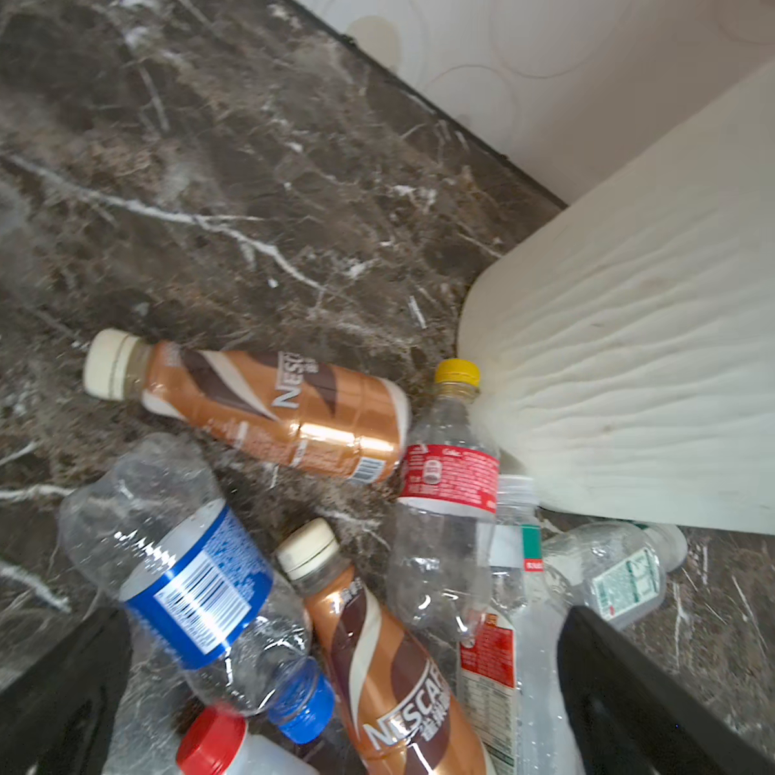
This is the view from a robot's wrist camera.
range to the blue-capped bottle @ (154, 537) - 17.7 cm
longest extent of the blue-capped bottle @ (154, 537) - 15.6 cm
